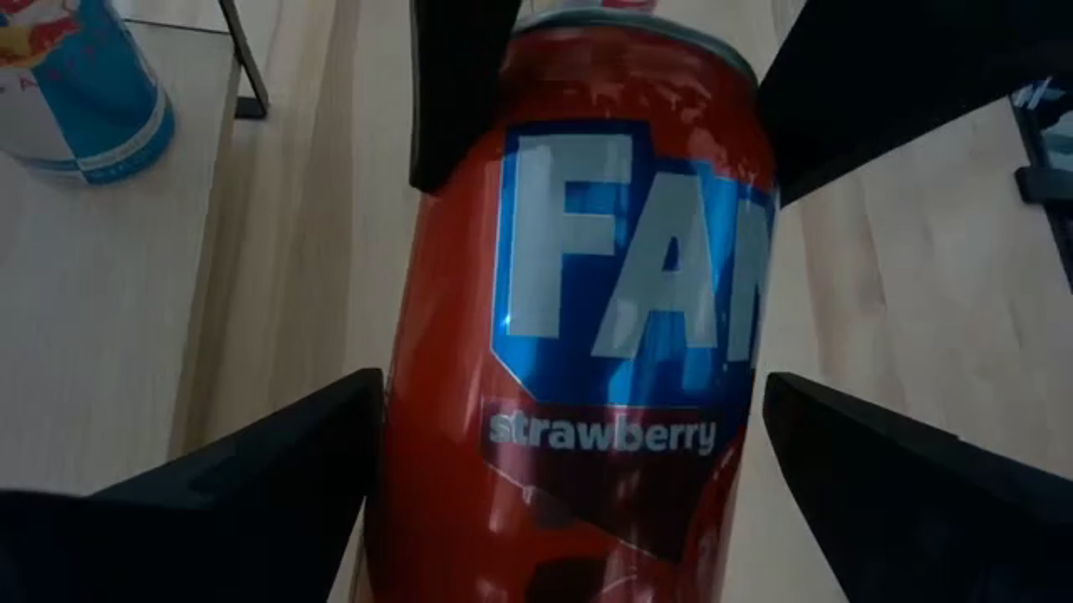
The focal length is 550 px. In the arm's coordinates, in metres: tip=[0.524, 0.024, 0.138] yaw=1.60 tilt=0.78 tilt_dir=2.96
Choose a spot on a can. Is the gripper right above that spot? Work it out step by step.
Can: at (572, 386)
Where the gripper would land: (590, 401)
Error right in the picture ≈ -0.013 m
Error up in the picture ≈ -0.007 m, after correcting for the viewing angle (in raw pixels, the point is above the landing spot)
Picture right, in the arm's axes = (cos(yaw), sin(yaw)) = (cos(1.60), sin(1.60)) = (-0.029, 1.000)
Picture up, in the arm's axes = (-sin(yaw), cos(yaw)) = (-1.000, -0.029)
Move = error right × picture right + error up × picture up = -0.013 × (-0.029, 1.000) + (-0.007) × (-1.000, -0.029) = (0.007, -0.013) m
Target = tip + move = (0.524, 0.024) + (0.007, -0.013) = (0.531, 0.011) m
Distance to move = √(0.007² + (-0.013)²) = 0.015 m
Lined up (within 0.02 m)? 0.015 < 0.02, so yes
